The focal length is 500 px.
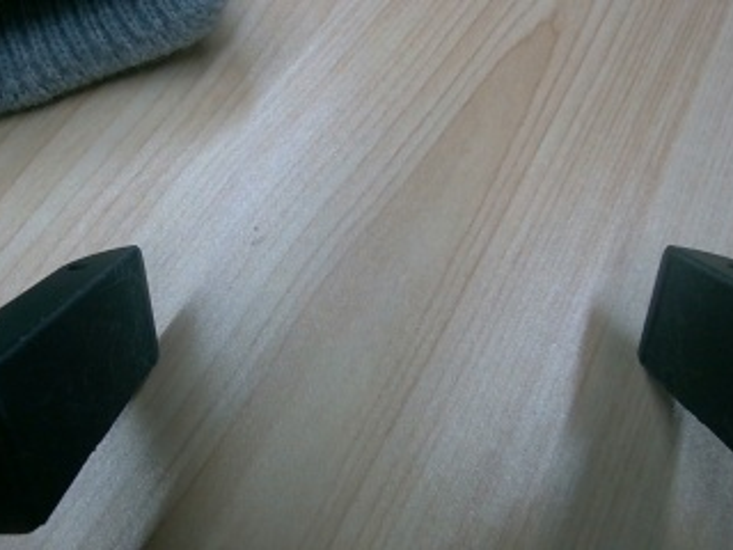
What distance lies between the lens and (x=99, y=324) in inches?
2.76

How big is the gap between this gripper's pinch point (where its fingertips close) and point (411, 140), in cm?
3.3

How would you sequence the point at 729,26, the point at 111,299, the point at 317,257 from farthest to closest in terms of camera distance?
the point at 729,26 > the point at 317,257 > the point at 111,299

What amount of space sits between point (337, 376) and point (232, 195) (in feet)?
0.15

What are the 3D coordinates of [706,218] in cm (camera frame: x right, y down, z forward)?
(7.4, -1.2, 10.8)

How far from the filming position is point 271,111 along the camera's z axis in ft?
0.38

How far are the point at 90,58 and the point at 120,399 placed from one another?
0.08 meters

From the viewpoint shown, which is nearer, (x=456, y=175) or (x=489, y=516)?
(x=489, y=516)

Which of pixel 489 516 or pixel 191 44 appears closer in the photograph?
pixel 489 516

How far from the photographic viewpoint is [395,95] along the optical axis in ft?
0.39

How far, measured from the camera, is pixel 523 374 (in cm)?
9.5

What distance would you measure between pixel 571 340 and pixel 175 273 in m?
0.08

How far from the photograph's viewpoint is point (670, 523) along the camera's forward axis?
0.280 ft

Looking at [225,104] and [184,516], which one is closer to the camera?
[184,516]

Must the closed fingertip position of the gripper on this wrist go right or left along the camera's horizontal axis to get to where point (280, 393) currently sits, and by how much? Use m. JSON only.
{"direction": "left", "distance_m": 0.025}

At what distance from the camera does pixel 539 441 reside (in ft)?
0.30

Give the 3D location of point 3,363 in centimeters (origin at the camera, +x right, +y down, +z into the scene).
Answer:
(-3.9, 1.0, 5.3)

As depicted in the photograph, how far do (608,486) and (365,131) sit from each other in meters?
0.09

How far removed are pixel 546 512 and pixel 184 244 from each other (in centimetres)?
8.6

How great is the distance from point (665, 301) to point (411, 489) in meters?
0.05

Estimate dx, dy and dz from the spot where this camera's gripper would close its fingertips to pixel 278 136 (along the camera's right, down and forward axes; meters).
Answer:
(-0.030, -0.034, 0.003)

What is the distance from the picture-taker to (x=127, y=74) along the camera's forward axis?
0.12 m

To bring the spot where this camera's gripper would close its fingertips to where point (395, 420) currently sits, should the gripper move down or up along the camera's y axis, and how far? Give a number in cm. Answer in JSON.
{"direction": "down", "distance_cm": 2.5}

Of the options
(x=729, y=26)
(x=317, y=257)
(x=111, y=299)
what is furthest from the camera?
(x=729, y=26)

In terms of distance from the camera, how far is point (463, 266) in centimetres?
10.3

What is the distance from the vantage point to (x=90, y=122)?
115 millimetres

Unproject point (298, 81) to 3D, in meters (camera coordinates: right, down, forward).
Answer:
(-0.016, -0.047, 0.120)
